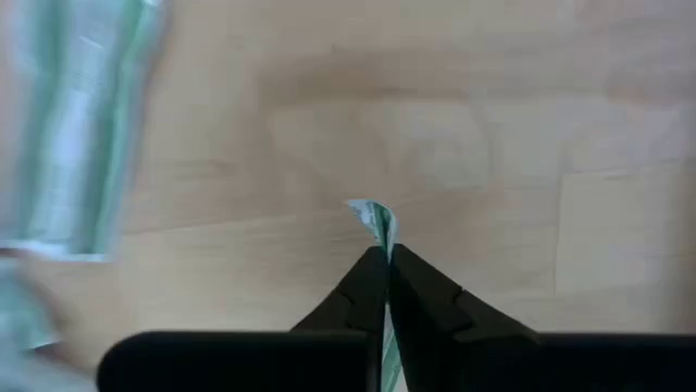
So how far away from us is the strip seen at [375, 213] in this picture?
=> 4.6 in.
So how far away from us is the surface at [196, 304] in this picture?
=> 5.1 in.
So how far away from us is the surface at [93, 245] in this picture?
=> 4.7 in.
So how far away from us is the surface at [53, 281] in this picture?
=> 4.9 in.
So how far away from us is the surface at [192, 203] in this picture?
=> 4.6 in.
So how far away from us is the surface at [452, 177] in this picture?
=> 4.4 in.
